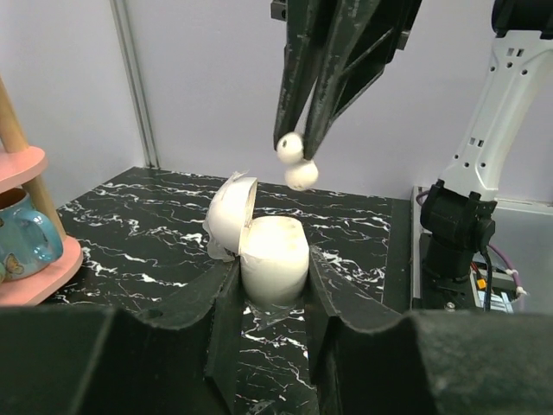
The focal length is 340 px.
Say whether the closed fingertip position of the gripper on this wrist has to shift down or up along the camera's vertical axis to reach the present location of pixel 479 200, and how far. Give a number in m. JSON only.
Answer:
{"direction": "up", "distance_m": 0.033}

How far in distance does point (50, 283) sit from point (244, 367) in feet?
1.05

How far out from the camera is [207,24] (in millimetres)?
760

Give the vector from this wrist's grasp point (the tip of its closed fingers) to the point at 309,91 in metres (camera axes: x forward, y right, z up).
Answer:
(0.013, 0.017, 0.077)

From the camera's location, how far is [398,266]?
0.55 metres

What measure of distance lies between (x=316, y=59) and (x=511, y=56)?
335mm

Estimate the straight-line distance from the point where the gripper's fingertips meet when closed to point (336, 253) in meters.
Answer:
0.45

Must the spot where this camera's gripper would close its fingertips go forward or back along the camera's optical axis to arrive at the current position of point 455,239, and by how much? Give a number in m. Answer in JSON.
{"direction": "forward", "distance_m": 0.300}

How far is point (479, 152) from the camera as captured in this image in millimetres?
412

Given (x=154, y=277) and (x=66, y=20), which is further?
(x=66, y=20)

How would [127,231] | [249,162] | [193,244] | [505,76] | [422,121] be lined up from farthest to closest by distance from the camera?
[249,162]
[422,121]
[127,231]
[193,244]
[505,76]

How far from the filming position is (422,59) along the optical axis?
2.161 feet

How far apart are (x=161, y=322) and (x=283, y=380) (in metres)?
0.39

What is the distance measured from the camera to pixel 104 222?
686 mm

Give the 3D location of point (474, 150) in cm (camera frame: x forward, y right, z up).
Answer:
(41.5, 24.5, 7.5)

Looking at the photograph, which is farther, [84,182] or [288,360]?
[84,182]

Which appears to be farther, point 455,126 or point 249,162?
point 249,162

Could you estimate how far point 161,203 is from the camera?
756 mm

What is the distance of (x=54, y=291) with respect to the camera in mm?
493

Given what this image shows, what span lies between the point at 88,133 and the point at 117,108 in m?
0.11

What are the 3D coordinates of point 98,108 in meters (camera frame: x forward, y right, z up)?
(0.813, -0.435, 0.249)

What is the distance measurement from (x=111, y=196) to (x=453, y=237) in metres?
0.72

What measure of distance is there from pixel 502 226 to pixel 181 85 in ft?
2.60

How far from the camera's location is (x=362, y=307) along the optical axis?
3.24 inches

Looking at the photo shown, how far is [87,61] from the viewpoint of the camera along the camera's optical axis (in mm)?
761

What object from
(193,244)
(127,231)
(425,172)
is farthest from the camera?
(425,172)

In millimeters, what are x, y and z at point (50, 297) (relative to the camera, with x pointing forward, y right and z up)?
(502, -342, -131)
